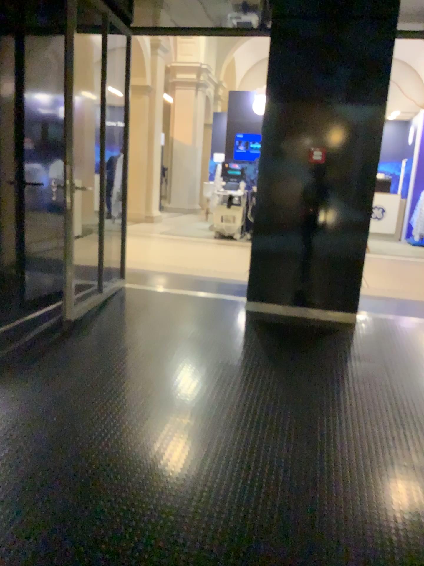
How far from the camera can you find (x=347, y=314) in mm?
4371

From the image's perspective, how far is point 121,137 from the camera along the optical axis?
487cm

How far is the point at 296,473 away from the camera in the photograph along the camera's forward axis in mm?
2244

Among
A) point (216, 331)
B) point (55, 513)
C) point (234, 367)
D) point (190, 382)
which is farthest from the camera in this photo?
point (216, 331)

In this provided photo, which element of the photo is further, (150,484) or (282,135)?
(282,135)

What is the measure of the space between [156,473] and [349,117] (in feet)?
10.7

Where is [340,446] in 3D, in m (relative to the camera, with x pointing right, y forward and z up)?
(0.67, 2.46, -0.88)

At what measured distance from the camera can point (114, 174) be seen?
15.8ft

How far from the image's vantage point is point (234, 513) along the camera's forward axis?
78.1 inches

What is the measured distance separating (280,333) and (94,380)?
5.40 feet

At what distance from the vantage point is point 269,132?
167 inches

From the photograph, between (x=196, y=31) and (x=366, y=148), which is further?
(x=196, y=31)

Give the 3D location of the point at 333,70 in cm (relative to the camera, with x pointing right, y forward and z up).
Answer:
(102, 396, 172)

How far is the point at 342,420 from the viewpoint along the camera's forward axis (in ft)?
8.92

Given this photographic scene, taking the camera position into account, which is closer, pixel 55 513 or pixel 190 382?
pixel 55 513

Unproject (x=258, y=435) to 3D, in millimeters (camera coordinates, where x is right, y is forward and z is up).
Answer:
(251, 2520, -842)

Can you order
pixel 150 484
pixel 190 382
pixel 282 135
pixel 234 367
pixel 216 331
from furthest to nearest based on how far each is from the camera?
pixel 282 135
pixel 216 331
pixel 234 367
pixel 190 382
pixel 150 484

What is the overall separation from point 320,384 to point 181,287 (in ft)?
7.30

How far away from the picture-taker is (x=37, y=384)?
291 cm

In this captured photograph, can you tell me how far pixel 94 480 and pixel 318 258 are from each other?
2887mm

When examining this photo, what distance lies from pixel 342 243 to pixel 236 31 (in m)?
2.20

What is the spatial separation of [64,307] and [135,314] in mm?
633

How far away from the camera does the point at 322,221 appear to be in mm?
4242
